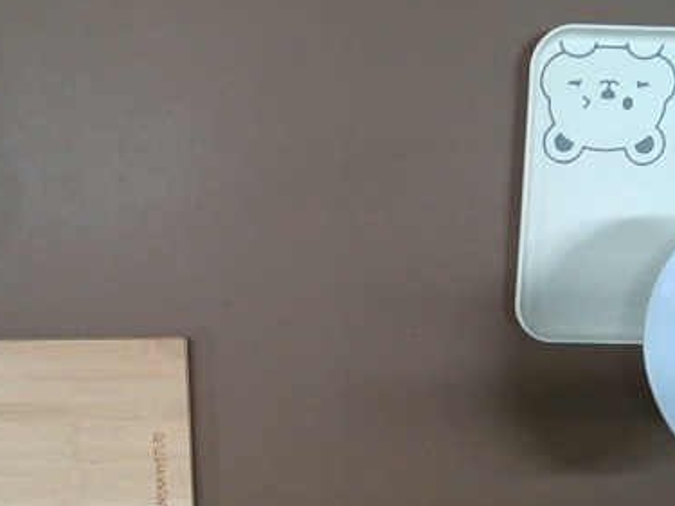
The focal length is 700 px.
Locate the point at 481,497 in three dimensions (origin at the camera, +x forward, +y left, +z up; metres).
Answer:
(0.628, -0.132, -0.224)

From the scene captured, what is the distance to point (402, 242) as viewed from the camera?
2.018 ft

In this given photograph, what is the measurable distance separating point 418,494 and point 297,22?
1.400 feet

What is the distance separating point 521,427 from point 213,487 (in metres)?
0.284

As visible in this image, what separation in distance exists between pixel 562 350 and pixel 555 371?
0.067 ft

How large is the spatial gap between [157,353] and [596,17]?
0.468 metres

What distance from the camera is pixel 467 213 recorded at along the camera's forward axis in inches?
24.28

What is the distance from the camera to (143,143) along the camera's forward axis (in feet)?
1.967

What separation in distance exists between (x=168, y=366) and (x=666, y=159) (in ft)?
1.524

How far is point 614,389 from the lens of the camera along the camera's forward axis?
0.629m

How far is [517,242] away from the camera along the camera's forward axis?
62.0cm

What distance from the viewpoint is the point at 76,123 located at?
596 millimetres

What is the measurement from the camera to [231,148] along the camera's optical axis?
604 millimetres

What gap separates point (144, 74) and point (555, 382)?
0.447m

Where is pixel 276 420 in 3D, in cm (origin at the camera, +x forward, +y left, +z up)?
(61.6, 5.5, -15.1)

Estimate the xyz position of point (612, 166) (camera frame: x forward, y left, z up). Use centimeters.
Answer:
(61.9, -23.5, 7.3)

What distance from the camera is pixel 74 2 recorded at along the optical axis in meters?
0.591

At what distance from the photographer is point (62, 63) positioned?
0.593 meters
